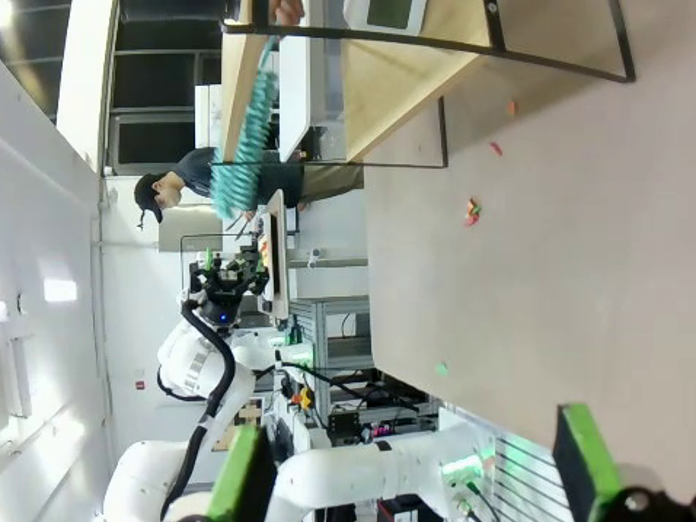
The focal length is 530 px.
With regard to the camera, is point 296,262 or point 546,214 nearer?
point 546,214

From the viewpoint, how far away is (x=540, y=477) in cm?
77.2

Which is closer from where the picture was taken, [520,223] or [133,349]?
[520,223]

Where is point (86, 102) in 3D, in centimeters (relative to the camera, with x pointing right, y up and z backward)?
(-287.1, 177.3, -520.0)

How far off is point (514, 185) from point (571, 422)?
529 millimetres

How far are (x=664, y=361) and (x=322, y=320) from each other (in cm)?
207.1

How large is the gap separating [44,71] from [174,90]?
163.5cm

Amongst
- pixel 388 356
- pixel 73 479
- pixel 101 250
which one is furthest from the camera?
pixel 101 250

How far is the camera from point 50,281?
4.049m

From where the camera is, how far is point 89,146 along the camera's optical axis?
523.2 cm

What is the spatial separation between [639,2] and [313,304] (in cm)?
218.1

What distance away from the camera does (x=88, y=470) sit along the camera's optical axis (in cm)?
461.2

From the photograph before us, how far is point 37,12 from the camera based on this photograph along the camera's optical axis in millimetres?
4704

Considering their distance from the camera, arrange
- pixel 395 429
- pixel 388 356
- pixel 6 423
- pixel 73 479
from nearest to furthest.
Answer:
pixel 388 356 → pixel 395 429 → pixel 6 423 → pixel 73 479

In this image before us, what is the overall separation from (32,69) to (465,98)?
18.883 ft

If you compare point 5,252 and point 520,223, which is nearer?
point 520,223

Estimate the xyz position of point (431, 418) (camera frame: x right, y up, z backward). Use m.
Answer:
(0.415, -0.773, -2.516)

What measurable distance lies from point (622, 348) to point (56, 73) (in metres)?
6.021

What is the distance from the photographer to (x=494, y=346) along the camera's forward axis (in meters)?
0.669

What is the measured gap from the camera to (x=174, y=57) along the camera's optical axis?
19.590 ft

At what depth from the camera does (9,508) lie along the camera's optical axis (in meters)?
2.540

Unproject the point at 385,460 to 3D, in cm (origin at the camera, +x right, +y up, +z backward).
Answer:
(6.8, -36.2, -91.8)

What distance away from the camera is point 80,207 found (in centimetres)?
512.9
